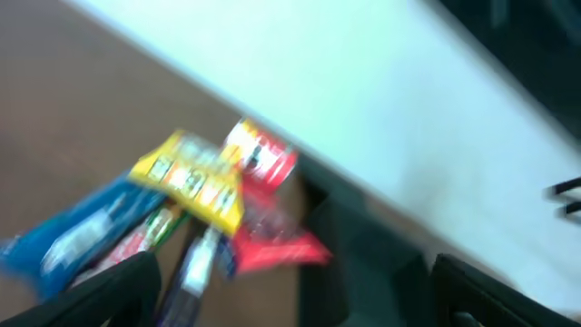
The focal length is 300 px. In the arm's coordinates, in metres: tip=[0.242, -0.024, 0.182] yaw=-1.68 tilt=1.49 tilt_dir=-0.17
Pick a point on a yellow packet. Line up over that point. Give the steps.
Yellow packet: at (190, 177)
Where the gripper would land: below the picture
Gap right in the picture ≈ -0.030 m
Gap up in the picture ≈ 0.187 m
Picture right, in the arm's axes = (cos(yaw), sin(yaw)) = (cos(-1.68), sin(-1.68)) = (-0.109, -0.994)
Picture up, in the arm's axes = (-sin(yaw), cos(yaw)) = (0.994, -0.109)
Move = gap right × picture right + gap up × picture up = -0.030 × (-0.109, -0.994) + 0.187 × (0.994, -0.109) = (0.189, 0.009) m
Goal = tip + move = (0.242, -0.024) + (0.189, 0.009) = (0.431, -0.015) m
Distance to move = √(0.189² + 0.009²) = 0.189 m
Lined up before the move (within 0.02 m)? 0.189 ≥ 0.02, so no
